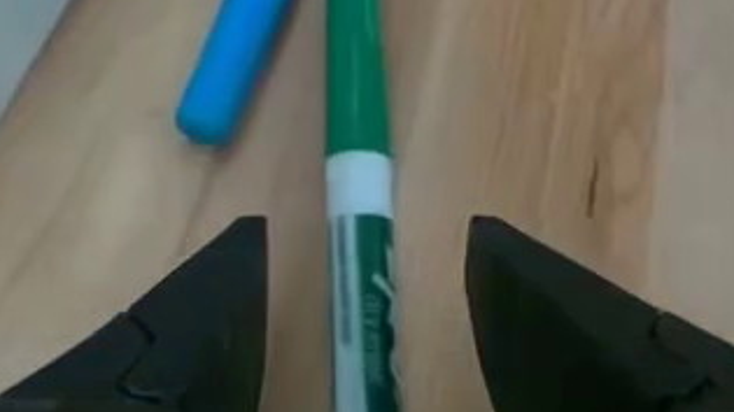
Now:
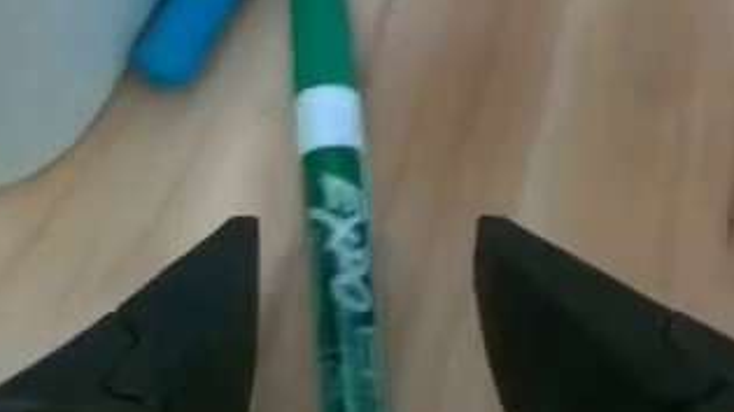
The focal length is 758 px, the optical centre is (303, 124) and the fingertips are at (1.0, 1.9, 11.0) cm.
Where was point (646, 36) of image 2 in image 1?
[516, 27]
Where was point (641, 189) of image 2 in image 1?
[511, 167]
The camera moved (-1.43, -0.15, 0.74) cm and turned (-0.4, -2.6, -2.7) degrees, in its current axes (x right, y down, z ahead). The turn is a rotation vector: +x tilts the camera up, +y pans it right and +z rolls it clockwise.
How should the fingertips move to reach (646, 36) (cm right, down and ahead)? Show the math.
In image 1: (516, 27)
Lens distortion: small
Corrected for the turn = (516, 27) rotated by (0.4, 2.6, 2.7) degrees = (558, 31)
Disparity in x = 558 - 646 = -88 px
Pixels from centre = 558 - 303 = 255 px
Depth = (focal length * move right - pixels from centre * move ahead) / disparity = (758 * (-1.43) - 255 * 0.74) / (-88) = (-1083.94 - 188.7) / (-88) = -1272.64 / (-88) = 14.5 cm
Right of the camera = (x - centre x) * depth / focal length = (646 - 303) * 14.5 / 758 = 6.6 cm
Down from the camera = (y - centre y) * depth / focal length = (36 - 124) * 14.5 / 758 = -1.7 cm
From the fingertips = (right, down, depth) - fingertips = (6.6, -1.7, 14.5) - (1.0, 1.9, 11.0) = (5.6, -3.6, 3.5) cm
Is that point where the fingertips would close? no
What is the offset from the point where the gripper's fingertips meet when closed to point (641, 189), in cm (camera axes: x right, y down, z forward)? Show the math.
In image 1: (511, 167)
Lens distortion: small
Corrected for the turn = (511, 167) rotated by (0.4, 2.6, 2.7) degrees = (546, 173)
Disparity in x = 546 - 641 = -95 px
Pixels from centre = 546 - 303 = 243 px
Depth = (focal length * move right - pixels from centre * move ahead) / disparity = (758 * (-1.43) - 243 * 0.74) / (-95) = (-1083.94 - 179.82) / (-95) = -1263.76 / (-95) = 13.3 cm
Right of the camera = (x - centre x) * depth / focal length = (641 - 303) * 13.3 / 758 = 5.9 cm
Down from the camera = (y - centre y) * depth / focal length = (189 - 124) * 13.3 / 758 = 1.1 cm
From the fingertips = (right, down, depth) - fingertips = (5.9, 1.1, 13.3) - (1.0, 1.9, 11.0) = (4.9, -0.8, 2.3) cm
Is that point where the fingertips would close? no
